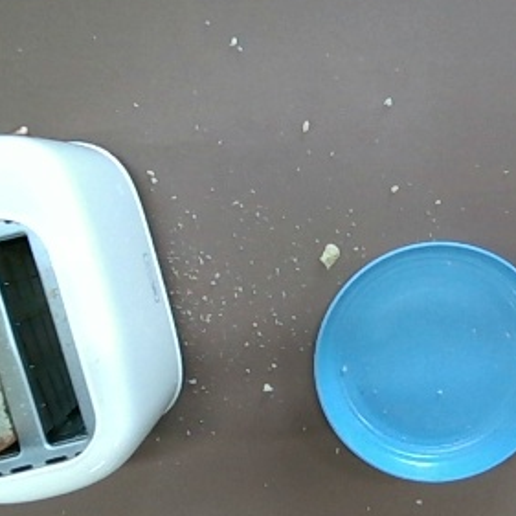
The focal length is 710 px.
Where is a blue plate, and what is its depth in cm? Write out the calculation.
Pixel: (436, 347)
Endpoints: (437, 243), (437, 480)
Apparent size = 480 - 243 = 237 px
Real size ≈ 19.5 cm
Distance = focal length · real size / apparent size = 710 · 19.5 / 237 = 58.4 cm
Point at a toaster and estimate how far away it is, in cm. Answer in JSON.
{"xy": [39, 221], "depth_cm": 41.1}
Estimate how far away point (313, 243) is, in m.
0.580
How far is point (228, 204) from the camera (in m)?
0.573
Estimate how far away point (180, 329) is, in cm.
58.4
